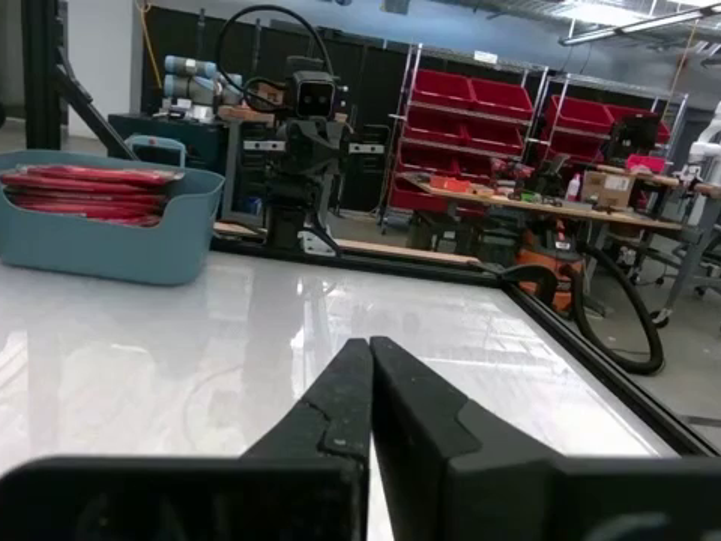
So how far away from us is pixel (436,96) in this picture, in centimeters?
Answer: 389.1 cm.
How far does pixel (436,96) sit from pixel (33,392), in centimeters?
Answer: 392.7 cm.
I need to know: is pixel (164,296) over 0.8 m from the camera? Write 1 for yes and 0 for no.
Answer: 0
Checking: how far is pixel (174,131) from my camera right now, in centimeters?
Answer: 246.0 cm.
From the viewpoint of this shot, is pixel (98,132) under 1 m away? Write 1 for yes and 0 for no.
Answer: 1
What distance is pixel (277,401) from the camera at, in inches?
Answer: 15.5 in.
